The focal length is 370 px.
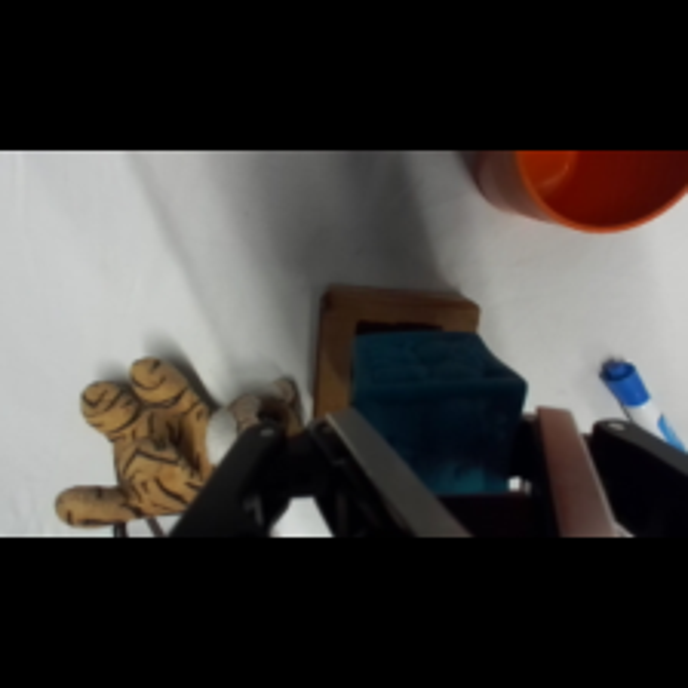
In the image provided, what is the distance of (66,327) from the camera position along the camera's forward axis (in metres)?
0.25

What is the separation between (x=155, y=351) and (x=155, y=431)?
5.4 centimetres

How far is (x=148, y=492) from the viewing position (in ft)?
0.69

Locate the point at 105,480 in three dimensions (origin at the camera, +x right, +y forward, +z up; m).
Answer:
(-0.180, 0.279, -0.100)

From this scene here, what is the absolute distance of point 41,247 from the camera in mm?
235

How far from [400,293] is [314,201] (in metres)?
0.08

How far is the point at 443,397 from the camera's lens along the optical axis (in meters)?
0.12

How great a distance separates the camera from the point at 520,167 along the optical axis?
14.5 centimetres

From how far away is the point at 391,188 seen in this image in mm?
223

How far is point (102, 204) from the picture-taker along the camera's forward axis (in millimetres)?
228

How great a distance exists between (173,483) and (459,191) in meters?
0.24

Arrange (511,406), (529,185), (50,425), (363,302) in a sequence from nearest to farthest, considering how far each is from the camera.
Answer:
1. (511,406)
2. (529,185)
3. (363,302)
4. (50,425)

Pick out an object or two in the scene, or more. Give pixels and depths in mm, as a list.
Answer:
- wooden block (397, 314): 205 mm
- blue cube (434, 403): 118 mm

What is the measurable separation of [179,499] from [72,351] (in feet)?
0.42

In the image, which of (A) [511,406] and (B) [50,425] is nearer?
(A) [511,406]

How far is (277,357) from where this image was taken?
0.25 meters

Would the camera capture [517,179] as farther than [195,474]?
No

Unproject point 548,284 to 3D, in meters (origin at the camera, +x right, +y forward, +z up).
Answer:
(0.129, 0.236, 0.041)
